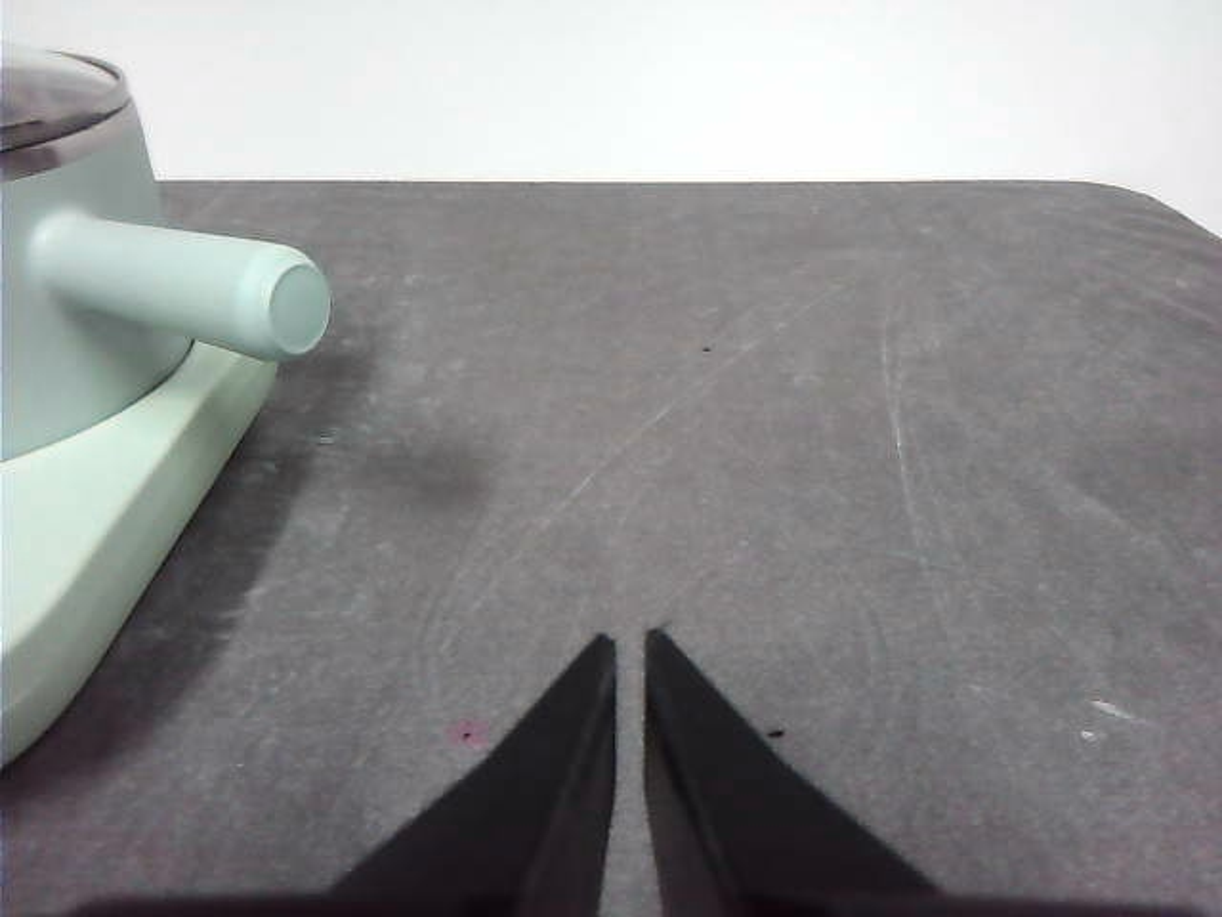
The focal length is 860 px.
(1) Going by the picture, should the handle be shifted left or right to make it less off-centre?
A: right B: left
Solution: A
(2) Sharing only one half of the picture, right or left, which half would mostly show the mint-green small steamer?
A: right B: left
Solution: B
